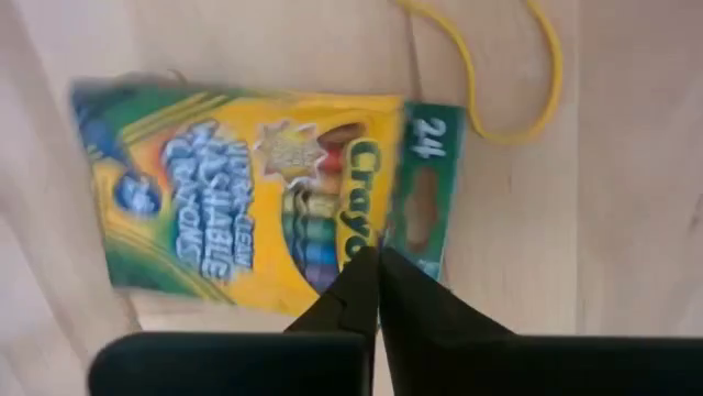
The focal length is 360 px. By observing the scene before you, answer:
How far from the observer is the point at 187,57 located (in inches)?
4.75

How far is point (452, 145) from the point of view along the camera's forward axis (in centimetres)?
11.4

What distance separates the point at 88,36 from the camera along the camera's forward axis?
0.405ft

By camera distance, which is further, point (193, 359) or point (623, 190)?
point (623, 190)

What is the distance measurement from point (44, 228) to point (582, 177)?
215 millimetres

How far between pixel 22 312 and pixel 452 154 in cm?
21.7

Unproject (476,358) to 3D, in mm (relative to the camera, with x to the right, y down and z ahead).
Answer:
(15, 19, 42)

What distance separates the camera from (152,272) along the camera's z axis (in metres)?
0.12

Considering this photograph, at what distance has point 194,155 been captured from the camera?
0.367 feet

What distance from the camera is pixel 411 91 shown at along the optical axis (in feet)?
0.37

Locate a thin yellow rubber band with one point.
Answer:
(556,77)

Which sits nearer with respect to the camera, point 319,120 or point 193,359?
point 193,359

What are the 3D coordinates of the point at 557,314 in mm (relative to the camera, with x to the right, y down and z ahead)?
(77, 41, 130)

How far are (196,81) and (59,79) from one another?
0.06 m

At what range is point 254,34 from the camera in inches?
4.52

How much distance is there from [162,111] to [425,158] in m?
0.08

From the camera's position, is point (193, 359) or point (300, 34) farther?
point (300, 34)

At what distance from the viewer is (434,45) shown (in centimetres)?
10.8
